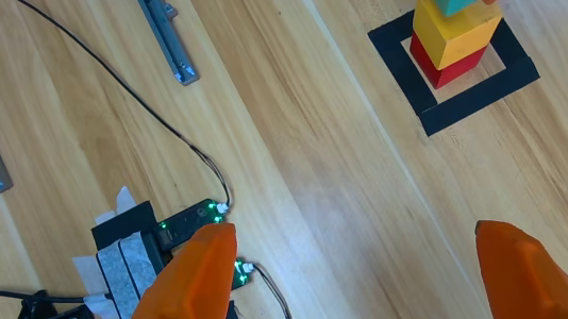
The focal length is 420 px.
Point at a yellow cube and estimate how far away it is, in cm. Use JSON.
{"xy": [450, 38], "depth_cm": 26.0}
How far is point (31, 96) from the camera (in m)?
0.364
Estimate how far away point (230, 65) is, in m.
0.353
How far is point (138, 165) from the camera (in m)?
0.351
